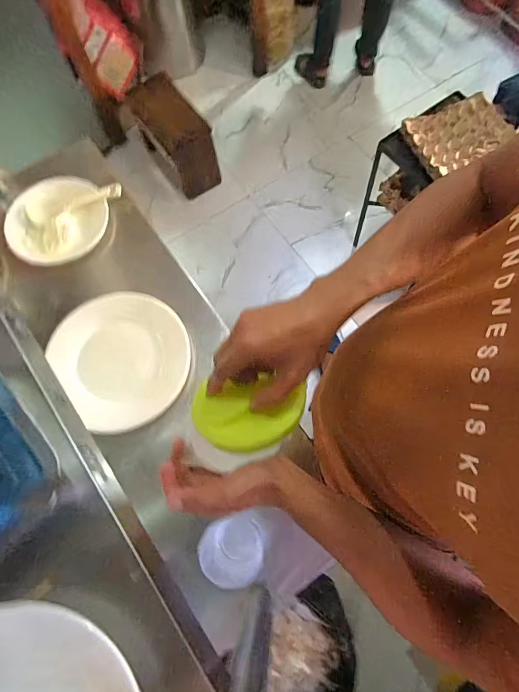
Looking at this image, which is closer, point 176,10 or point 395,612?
point 395,612

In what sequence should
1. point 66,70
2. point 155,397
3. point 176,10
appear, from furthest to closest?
point 176,10 → point 66,70 → point 155,397

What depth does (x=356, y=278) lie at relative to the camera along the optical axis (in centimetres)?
36.5

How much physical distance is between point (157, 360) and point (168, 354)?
0.077ft

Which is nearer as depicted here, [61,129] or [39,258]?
[39,258]

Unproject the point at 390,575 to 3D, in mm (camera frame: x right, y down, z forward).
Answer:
(123, 216, 327)

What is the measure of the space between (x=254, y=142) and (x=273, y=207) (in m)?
0.521

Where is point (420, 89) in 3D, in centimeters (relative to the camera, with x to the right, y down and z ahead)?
(90.5, -142.0, 208.8)

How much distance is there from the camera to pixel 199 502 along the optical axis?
0.371m

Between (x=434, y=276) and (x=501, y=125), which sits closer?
(x=434, y=276)

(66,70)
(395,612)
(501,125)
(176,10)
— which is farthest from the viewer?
(176,10)

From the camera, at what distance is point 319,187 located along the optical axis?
69.65 inches

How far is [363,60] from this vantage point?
226.8cm

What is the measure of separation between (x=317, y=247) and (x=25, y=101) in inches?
57.59

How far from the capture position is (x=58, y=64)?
1705 millimetres

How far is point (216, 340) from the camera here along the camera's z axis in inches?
28.09

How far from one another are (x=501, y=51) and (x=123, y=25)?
6.440ft

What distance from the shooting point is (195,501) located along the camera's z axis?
0.370 metres

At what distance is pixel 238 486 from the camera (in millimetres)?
379

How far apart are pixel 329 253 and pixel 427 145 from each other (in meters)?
0.656

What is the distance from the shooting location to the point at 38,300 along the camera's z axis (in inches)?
28.61

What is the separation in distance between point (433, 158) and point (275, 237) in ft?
2.554

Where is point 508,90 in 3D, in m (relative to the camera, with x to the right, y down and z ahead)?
(0.833, -0.844, 1.226)
